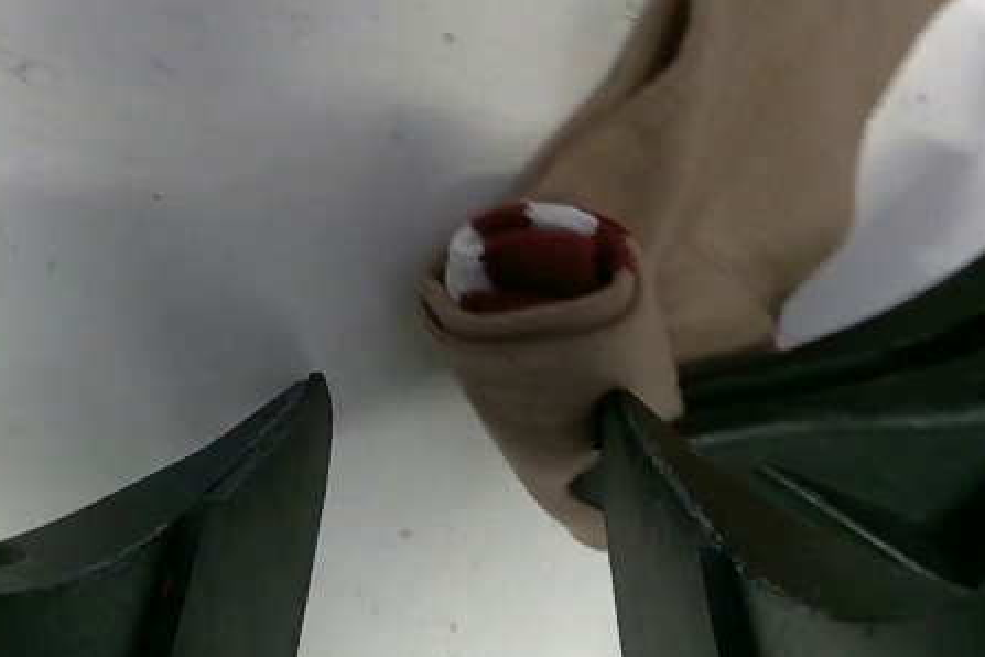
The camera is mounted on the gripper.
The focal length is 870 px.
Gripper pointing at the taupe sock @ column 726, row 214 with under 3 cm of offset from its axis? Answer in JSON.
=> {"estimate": false}
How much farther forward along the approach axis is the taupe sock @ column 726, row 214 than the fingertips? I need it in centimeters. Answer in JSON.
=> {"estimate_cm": 4.2}
